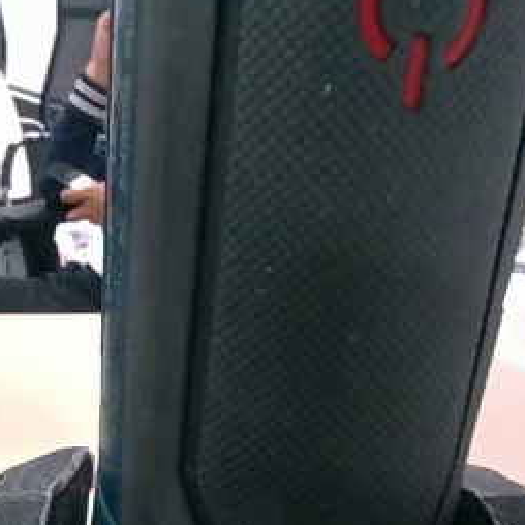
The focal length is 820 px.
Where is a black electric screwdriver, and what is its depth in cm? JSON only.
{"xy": [337, 56], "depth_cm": 5.5}
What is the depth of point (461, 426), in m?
0.07
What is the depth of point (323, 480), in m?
0.07
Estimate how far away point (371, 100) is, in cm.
5.6
